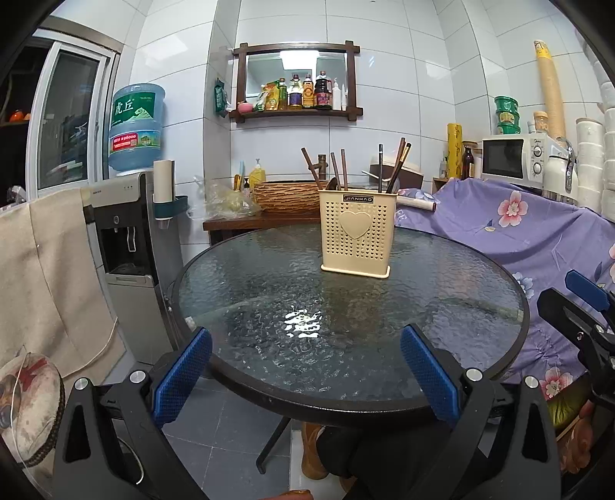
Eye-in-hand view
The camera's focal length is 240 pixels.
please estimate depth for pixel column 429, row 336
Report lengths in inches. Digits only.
10.4
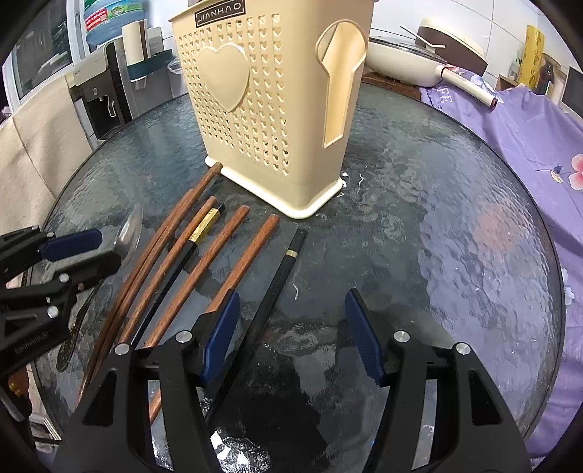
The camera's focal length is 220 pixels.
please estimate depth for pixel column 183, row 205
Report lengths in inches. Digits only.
6.5
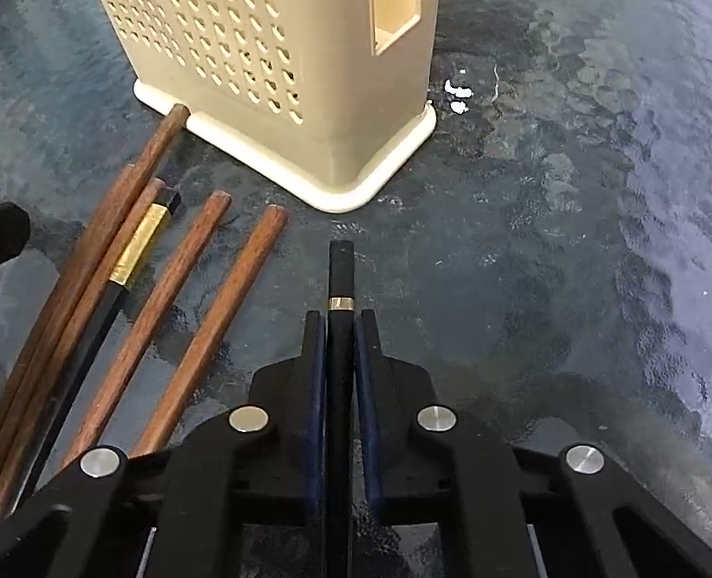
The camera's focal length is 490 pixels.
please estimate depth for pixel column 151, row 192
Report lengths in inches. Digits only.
6.3
